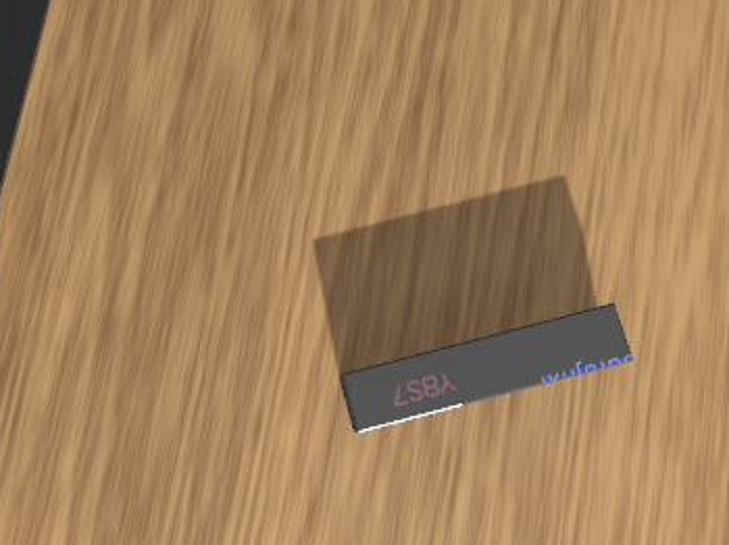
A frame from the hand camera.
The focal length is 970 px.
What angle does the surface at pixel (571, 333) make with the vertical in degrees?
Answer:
90
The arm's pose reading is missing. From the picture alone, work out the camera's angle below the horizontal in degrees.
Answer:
81
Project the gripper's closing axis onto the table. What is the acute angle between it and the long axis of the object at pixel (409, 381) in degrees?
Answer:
15
